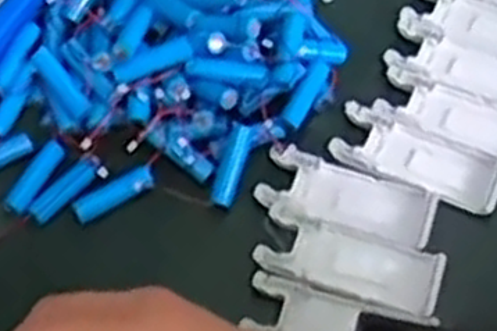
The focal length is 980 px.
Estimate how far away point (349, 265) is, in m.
0.573
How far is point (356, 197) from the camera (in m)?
0.600
